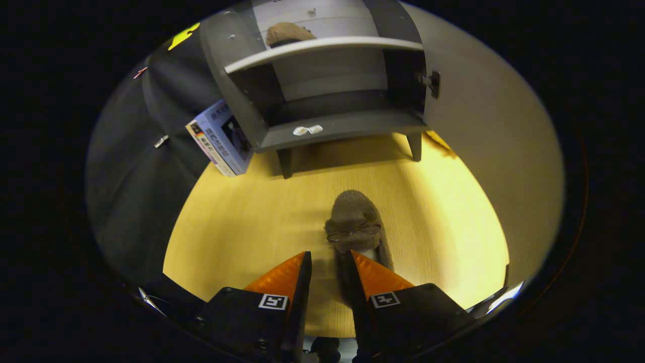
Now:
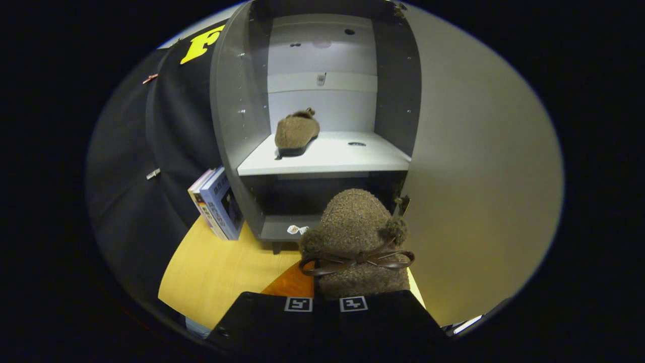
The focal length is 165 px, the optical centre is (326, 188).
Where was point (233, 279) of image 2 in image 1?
[237, 218]
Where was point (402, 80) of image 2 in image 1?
out of view
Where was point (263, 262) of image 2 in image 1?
[272, 191]
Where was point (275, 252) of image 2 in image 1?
[286, 176]
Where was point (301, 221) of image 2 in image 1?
[310, 122]
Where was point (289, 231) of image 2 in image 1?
[296, 133]
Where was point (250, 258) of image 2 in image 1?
[257, 190]
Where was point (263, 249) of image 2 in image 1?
[273, 175]
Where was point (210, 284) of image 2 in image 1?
[212, 228]
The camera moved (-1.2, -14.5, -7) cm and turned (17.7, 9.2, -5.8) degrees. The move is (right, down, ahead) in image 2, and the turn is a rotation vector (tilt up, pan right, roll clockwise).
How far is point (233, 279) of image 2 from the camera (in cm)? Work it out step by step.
Same point in image 1: (237, 218)
Lens distortion: too large to triangulate
Depth by eye ≈ 34.1 cm
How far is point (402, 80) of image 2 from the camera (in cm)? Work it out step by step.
Same point in image 1: out of view, so can't triangulate
Depth by eye ≈ 26.1 cm
